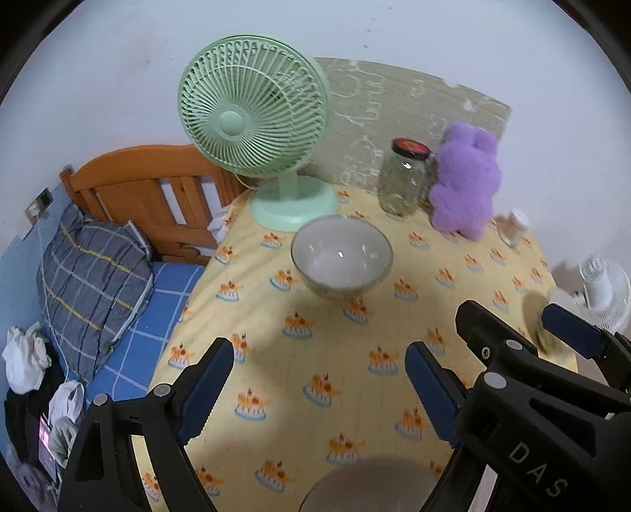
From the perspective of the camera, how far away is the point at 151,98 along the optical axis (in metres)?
0.371

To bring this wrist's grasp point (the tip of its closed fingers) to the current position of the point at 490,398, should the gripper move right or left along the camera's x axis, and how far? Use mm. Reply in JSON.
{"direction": "right", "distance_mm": 44}

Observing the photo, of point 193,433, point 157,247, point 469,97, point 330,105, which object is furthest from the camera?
point 157,247

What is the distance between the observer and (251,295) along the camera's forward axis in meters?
0.334

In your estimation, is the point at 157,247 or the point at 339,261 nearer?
the point at 339,261

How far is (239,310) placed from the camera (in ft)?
1.045

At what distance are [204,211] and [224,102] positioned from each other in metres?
0.473

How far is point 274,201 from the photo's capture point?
1.446 feet

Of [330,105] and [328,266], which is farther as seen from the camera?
[328,266]

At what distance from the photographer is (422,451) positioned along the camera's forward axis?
205 millimetres

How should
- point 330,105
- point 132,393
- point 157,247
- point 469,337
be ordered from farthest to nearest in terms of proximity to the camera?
point 157,247, point 132,393, point 330,105, point 469,337

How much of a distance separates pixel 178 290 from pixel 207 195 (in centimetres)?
31.1

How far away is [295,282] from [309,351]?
108mm

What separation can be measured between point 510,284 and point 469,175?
0.218 m

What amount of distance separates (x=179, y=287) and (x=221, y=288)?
18.02 inches

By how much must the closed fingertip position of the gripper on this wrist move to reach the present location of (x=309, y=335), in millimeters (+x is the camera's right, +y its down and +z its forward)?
(-11, 42, 170)

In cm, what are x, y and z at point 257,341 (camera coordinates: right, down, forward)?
(-7.7, 8.5, 29.3)

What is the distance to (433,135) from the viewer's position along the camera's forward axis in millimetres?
387

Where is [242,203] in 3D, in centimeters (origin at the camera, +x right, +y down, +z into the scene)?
(-17.8, -16.8, 53.2)

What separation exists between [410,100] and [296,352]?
1.549 ft

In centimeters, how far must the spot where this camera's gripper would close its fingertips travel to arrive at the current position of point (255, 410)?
17.6

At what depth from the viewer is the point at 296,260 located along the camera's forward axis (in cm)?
29.4

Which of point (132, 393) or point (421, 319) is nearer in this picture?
point (421, 319)

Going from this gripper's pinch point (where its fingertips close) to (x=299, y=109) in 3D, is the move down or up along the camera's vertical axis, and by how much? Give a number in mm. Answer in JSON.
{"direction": "up", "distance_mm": 215}

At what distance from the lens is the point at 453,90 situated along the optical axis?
0.988 feet

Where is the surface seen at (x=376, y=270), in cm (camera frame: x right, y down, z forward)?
(7.7, -0.5, 31.2)

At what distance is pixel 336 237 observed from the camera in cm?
34.1
